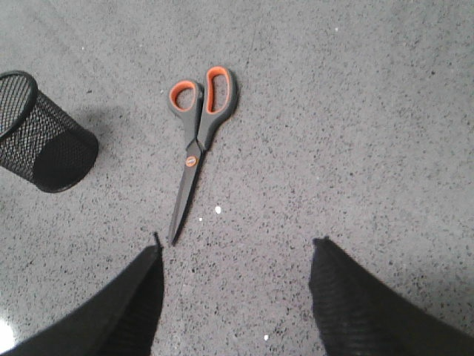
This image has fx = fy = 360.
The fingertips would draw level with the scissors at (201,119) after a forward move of 26.0 centimeters.
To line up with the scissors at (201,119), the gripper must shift left.
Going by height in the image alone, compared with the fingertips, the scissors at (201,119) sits higher.
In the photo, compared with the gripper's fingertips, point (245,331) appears lower.
